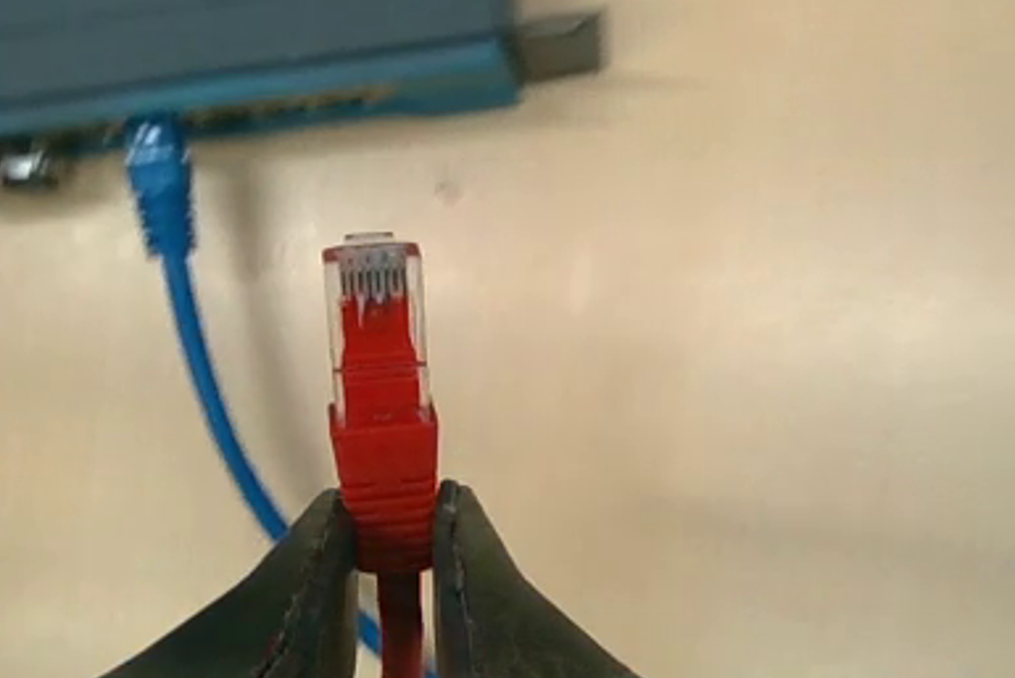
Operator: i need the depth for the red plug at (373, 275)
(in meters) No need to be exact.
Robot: approximately 0.13 meters
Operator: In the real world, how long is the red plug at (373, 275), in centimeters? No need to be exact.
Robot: approximately 4 centimeters
